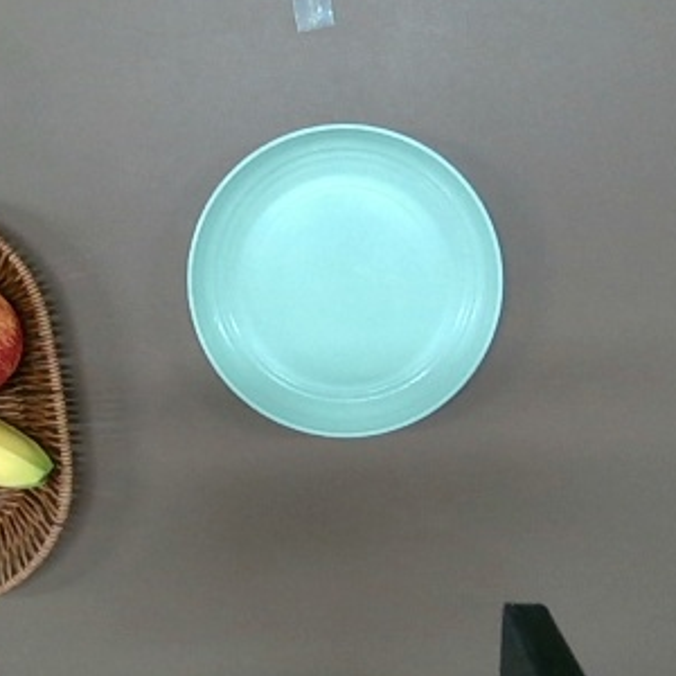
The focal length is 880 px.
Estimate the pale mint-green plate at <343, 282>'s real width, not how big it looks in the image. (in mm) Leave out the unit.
196
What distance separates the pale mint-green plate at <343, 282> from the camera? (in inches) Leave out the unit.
22.3
